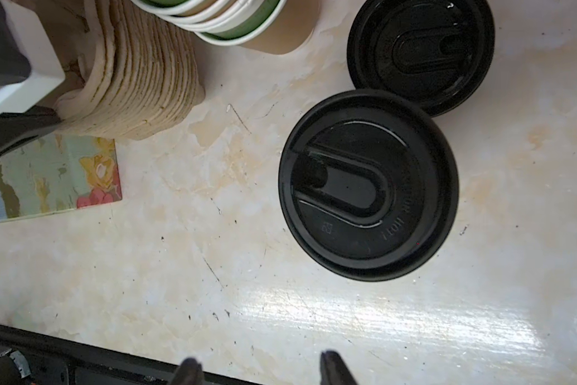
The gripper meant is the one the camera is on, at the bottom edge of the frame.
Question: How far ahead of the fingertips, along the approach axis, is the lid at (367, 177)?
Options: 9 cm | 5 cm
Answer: 9 cm

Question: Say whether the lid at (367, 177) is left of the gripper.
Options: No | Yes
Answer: No

